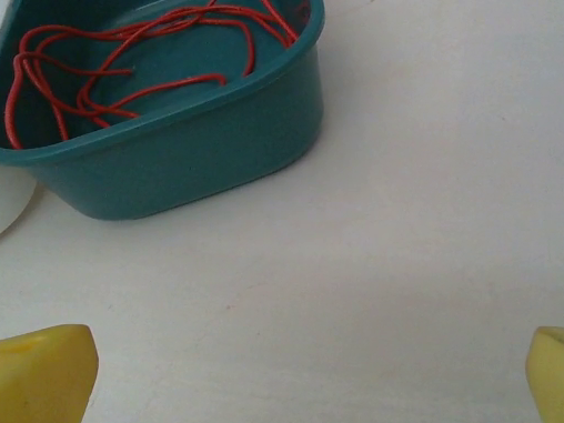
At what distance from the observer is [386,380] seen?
15.1 cm

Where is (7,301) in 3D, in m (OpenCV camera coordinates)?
(-0.130, 0.042, 0.214)

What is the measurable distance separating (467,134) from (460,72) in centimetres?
4.8

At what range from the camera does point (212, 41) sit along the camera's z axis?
0.998 feet

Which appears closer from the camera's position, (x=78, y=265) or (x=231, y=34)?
(x=78, y=265)

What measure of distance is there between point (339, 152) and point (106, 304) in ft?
0.424

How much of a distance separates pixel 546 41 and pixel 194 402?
9.85 inches

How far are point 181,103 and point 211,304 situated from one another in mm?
82

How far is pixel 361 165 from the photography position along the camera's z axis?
209 millimetres

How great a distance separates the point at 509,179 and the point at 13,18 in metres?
0.276

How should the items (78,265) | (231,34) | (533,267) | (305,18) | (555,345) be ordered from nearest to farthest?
1. (555,345)
2. (533,267)
3. (305,18)
4. (78,265)
5. (231,34)

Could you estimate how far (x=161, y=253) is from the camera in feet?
0.682

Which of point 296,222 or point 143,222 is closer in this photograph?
point 296,222

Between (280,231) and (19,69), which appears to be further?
(19,69)

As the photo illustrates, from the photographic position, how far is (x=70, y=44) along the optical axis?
29.2 centimetres

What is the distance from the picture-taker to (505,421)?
5.31 inches

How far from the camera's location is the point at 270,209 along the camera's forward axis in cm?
20.7

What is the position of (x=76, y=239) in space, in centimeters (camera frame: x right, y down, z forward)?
(-10.4, 1.4, 22.7)

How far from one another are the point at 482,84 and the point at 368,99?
6.0 cm

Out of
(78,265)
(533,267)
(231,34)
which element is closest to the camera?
(533,267)

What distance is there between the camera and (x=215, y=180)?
0.673 ft

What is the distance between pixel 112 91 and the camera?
291 millimetres

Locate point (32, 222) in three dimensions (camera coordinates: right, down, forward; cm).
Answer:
(-13.4, 0.6, 24.2)
